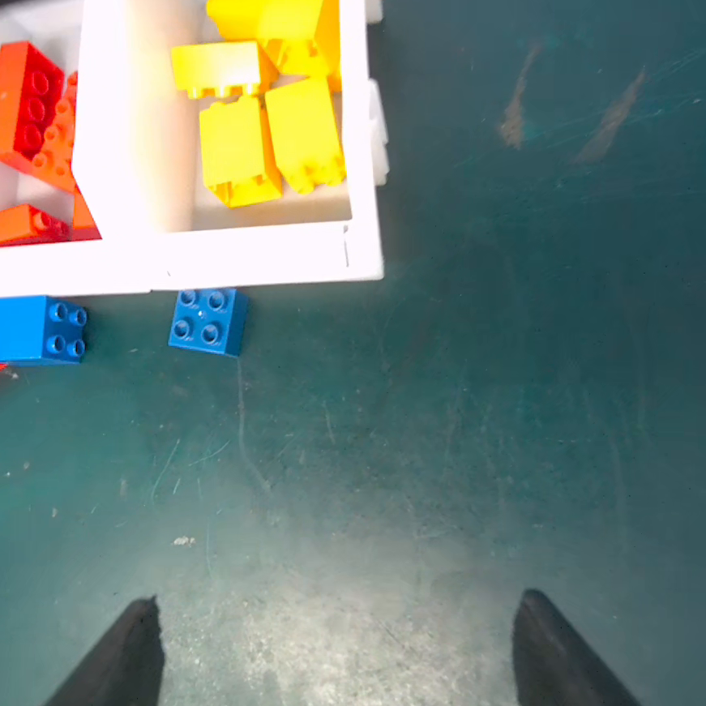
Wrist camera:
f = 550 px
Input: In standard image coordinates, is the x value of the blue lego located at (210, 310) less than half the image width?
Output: yes
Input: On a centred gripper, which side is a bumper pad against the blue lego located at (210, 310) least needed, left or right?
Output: right
